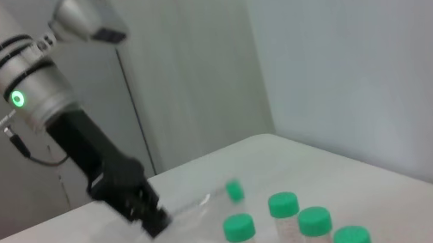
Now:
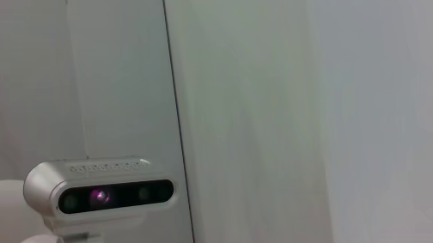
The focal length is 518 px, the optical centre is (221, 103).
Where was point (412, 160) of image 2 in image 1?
out of view
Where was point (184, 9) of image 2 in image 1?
out of view
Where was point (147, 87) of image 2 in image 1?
out of view
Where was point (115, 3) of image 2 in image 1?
out of view
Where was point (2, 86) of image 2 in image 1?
out of view
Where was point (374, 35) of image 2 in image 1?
out of view
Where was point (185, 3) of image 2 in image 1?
out of view
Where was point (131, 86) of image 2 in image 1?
out of view
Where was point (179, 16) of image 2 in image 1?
out of view
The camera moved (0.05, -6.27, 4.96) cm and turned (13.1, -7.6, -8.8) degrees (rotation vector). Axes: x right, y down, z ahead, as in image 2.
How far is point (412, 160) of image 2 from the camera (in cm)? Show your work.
Match in image 1: out of view, so can't triangulate
Depth by eye: about 56.8 cm
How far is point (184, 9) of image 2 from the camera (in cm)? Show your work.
Match in image 1: out of view, so can't triangulate
Depth by eye: about 139.6 cm
